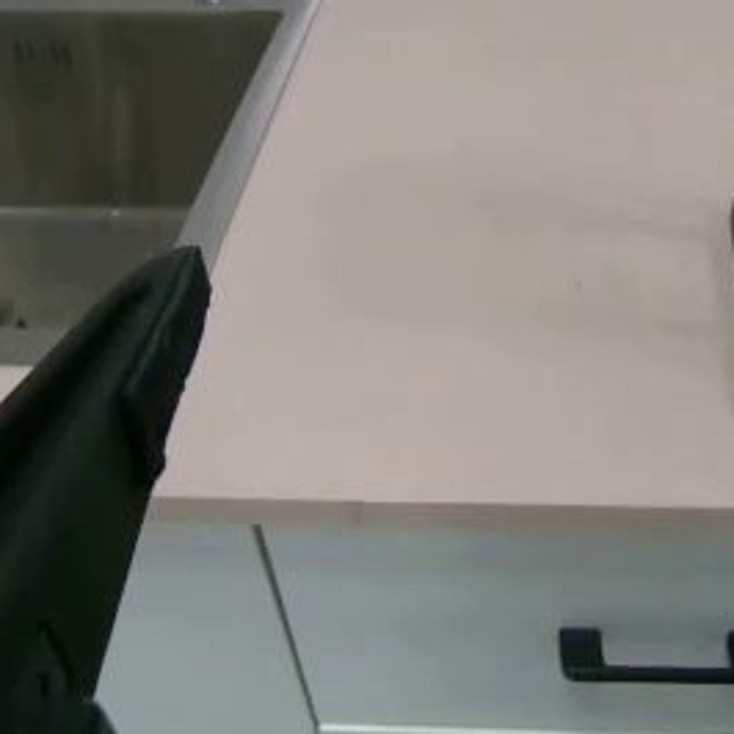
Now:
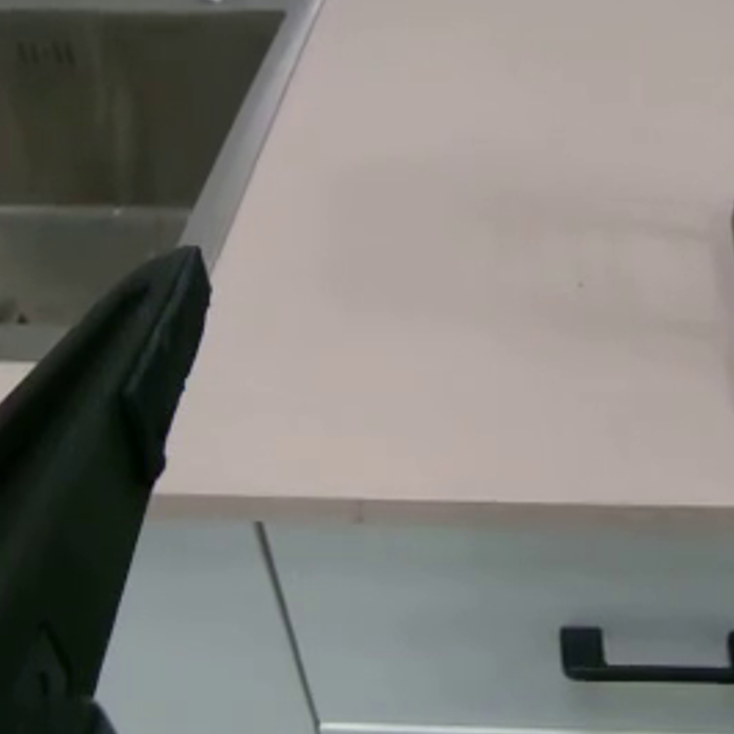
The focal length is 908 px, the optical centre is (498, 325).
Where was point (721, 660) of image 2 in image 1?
[720, 661]
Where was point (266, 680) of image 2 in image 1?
[265, 682]
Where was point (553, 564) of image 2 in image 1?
[551, 565]
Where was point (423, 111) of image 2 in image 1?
[421, 112]
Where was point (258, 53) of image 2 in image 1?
[255, 54]
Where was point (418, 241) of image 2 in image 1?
[415, 242]
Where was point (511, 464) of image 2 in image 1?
[509, 466]
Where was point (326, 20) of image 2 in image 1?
[324, 20]
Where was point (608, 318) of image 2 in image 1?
[606, 319]
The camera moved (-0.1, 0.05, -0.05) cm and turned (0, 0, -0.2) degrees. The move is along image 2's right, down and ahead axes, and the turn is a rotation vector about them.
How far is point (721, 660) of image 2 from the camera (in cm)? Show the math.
Same point in image 1: (720, 661)
Lens distortion: small
With the camera's turn undone = (720, 661) rotated by (0, 0, 0.2) degrees = (719, 662)
Shift in x = 719 - 721 = -2 px, too small to triangulate
Depth ≈ 45.9 cm
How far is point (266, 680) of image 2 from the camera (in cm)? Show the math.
Same point in image 1: (265, 682)
Lens distortion: small
With the camera's turn undone = (265, 682) rotated by (0, 0, 0.2) degrees = (264, 681)
Shift in x = 264 - 266 = -2 px, too small to triangulate
Depth ≈ 48.6 cm
